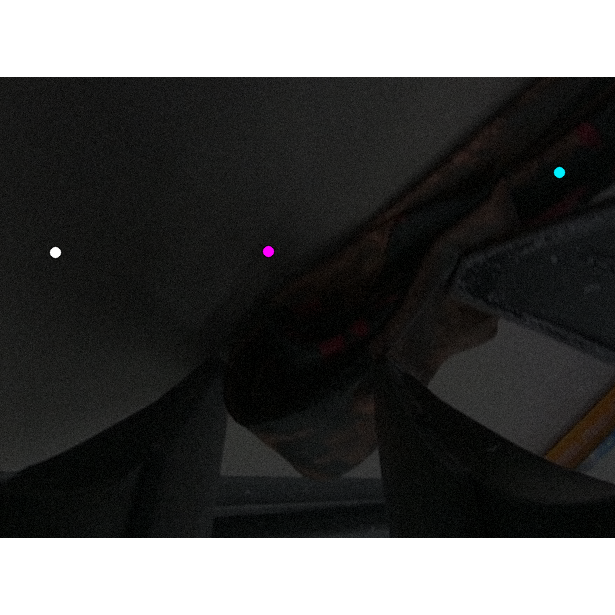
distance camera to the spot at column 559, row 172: 16.4 centimeters
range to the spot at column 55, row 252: 10.0 centimeters
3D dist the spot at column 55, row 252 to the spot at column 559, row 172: 14.1 centimeters
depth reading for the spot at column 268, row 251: 13.1 centimeters
